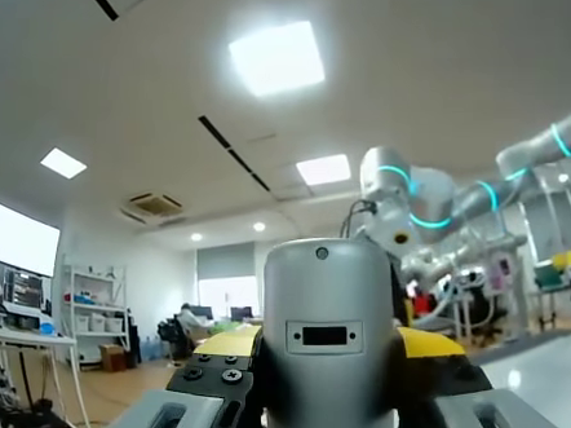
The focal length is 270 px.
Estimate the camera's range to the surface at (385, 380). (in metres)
Roughly 0.076 metres from the viewpoint.
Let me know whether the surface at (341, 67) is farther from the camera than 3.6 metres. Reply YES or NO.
NO
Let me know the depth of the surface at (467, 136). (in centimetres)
Roughly 270.5 centimetres.
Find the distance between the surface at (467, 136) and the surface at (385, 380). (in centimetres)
roughly 354.2 centimetres
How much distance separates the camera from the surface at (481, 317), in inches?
About 131.7 inches.
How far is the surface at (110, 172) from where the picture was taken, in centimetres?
Roughly 301.4 centimetres from the viewpoint.
